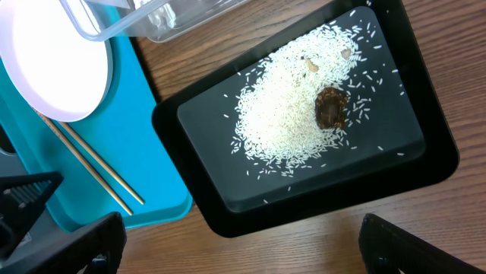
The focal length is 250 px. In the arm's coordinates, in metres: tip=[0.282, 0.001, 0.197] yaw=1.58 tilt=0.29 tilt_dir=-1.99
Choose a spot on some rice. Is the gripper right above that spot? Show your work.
Rice: at (288, 122)
Where the gripper would land: (288, 115)
Error right in the image ≈ 0.001 m
Error up in the image ≈ -0.009 m
Image right, in the arm's axes = (cos(yaw), sin(yaw)) = (cos(1.58), sin(1.58)) = (-0.009, 1.000)
Image up, in the arm's axes = (-sin(yaw), cos(yaw)) = (-1.000, -0.009)
Move = error right × image right + error up × image up = 0.001 × (-0.009, 1.000) + (-0.009) × (-1.000, -0.009) = (0.009, 0.001) m
Target = tip + move = (0.282, 0.001) + (0.009, 0.001) = (0.291, 0.002) m
Length of the move = √(0.009² + 0.001²) = 0.009 m
Lined up (within 0.02 m)? 0.009 < 0.02, so yes
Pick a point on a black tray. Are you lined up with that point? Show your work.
Black tray: at (221, 186)
Where the gripper would land: (288, 115)
Error right in the image ≈ -0.084 m
Error up in the image ≈ -0.104 m
Image right, in the arm's axes = (cos(yaw), sin(yaw)) = (cos(1.58), sin(1.58)) = (-0.009, 1.000)
Image up, in the arm's axes = (-sin(yaw), cos(yaw)) = (-1.000, -0.009)
Move = error right × image right + error up × image up = -0.084 × (-0.009, 1.000) + (-0.104) × (-1.000, -0.009) = (0.105, -0.083) m
Target = tip + move = (0.282, 0.001) + (0.105, -0.083) = (0.387, -0.082) m
Length of the move = √(0.105² + (-0.083)²) = 0.134 m
Lined up (within 0.02 m)? 0.134 ≥ 0.02, so no
